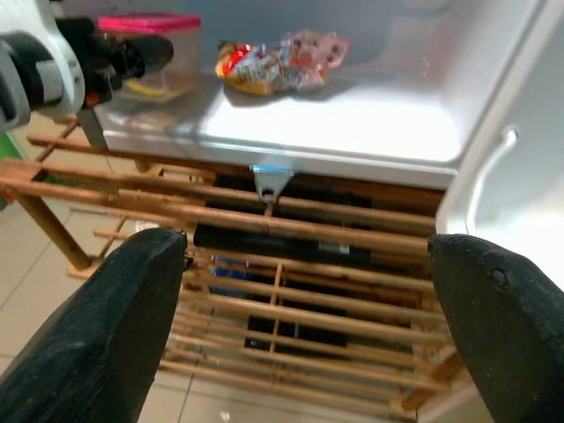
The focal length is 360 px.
Query: Compute the depth of the spot at [445, 374] in camera coordinates. Use cm.
Result: 54.8 cm
Query: distance camera the spot at [131, 329]
Use cm.
Result: 6.5 cm
Query: i need the depth for the spot at [329, 144]
Use cm.
Result: 34.4 cm
Query: Please tell me the depth of the spot at [193, 378] as seen from the camera. Use cm.
Result: 86.9 cm
Query: Compute the depth of the spot at [251, 196] in camera coordinates. Use cm.
Result: 35.7 cm
Query: how far is the spot at [445, 374] from the spot at [193, 378] in real life
Use cm.
Result: 59.2 cm
